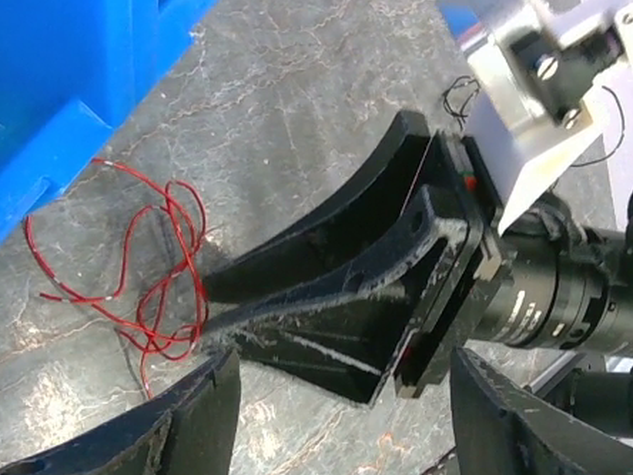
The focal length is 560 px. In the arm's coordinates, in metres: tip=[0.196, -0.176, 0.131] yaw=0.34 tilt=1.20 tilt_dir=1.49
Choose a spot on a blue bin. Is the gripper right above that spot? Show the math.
Blue bin: at (26, 49)
Spot straight below the gripper: (128, 365)
Gap right in the picture ≈ -0.064 m
Gap up in the picture ≈ 0.090 m
Picture right, in the arm's axes = (cos(yaw), sin(yaw)) = (cos(0.34), sin(0.34)) = (0.943, 0.333)
Picture up, in the arm's axes = (-sin(yaw), cos(yaw)) = (-0.333, 0.943)
Move = gap right · picture right + gap up · picture up = -0.064 · (0.943, 0.333) + 0.090 · (-0.333, 0.943) = (-0.090, 0.064) m
Target = tip + move = (0.196, -0.176) + (-0.090, 0.064) = (0.106, -0.112) m
Length of the move = √((-0.090)² + 0.064²) = 0.110 m
Lined up (within 0.02 m)? 0.110 ≥ 0.02, so no
